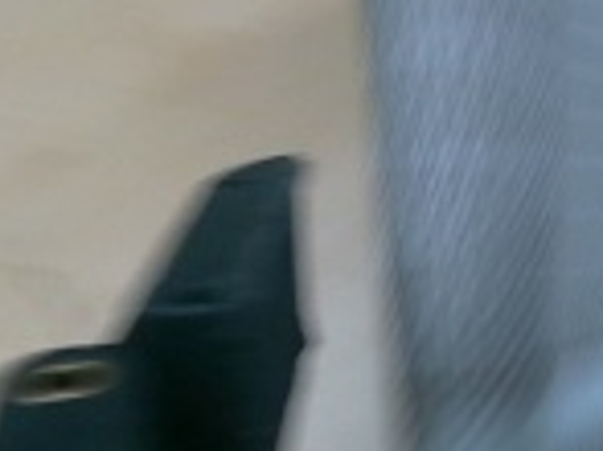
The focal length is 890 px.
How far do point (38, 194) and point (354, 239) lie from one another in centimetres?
11.3

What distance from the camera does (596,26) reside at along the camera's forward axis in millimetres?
290

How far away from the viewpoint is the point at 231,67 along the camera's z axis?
0.328 metres

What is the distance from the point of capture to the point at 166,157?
0.307 meters

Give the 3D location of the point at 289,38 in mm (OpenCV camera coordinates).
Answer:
(-3, -67, 330)

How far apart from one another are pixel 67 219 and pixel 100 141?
33 millimetres

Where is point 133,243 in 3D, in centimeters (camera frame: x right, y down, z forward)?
(-5.1, 0.6, 28.8)

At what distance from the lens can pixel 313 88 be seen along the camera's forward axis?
311 millimetres

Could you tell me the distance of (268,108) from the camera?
0.310 meters

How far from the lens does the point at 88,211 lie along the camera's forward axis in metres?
0.302

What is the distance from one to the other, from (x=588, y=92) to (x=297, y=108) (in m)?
0.097

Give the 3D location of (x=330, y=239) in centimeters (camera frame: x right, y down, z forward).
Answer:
(1.0, 0.4, 26.9)

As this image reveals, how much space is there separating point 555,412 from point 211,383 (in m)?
0.148

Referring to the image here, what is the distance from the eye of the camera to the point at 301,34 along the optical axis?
13.00 inches

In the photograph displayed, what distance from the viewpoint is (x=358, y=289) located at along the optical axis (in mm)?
256

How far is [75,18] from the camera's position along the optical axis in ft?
1.209
